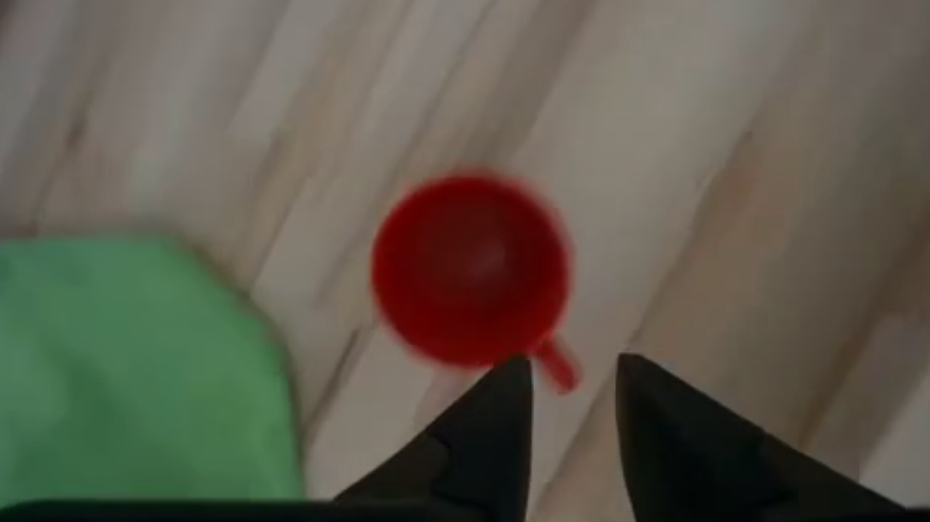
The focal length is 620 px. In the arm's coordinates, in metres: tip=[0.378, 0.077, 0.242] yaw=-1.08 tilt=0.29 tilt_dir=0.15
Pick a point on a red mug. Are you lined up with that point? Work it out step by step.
Red mug: at (471, 256)
Spot straight below the gripper: (506, 281)
Offset right in the image ≈ -0.019 m
Offset up in the image ≈ 0.015 m
Image right, in the arm's axes = (cos(yaw), sin(yaw)) = (cos(-1.08), sin(-1.08)) = (0.471, -0.882)
Image up, in the arm's axes = (-sin(yaw), cos(yaw)) = (0.882, 0.471)
Move = offset right * image right + offset up * image up = -0.019 * (0.471, -0.882) + 0.015 * (0.882, 0.471) = (0.004, 0.024) m
Target = tip + move = (0.378, 0.077) + (0.004, 0.024) = (0.382, 0.101) m
Distance to move = sqrt(0.004^2 + 0.024^2) = 0.024 m
Lined up (within 0.02 m)? 0.024 >= 0.02, so no
